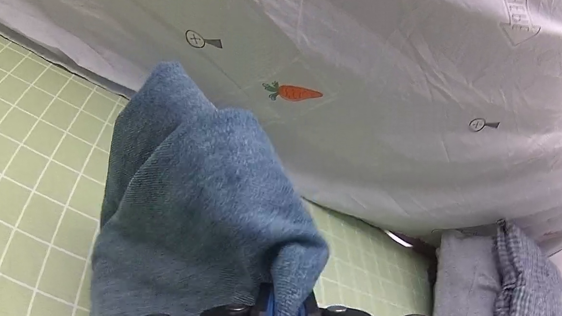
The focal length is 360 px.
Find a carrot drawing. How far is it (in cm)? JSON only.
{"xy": [292, 93], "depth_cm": 43.2}
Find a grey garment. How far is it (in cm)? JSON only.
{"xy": [528, 305], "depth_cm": 47.8}
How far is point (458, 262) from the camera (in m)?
0.61
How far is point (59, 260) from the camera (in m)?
0.27
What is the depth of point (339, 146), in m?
0.50
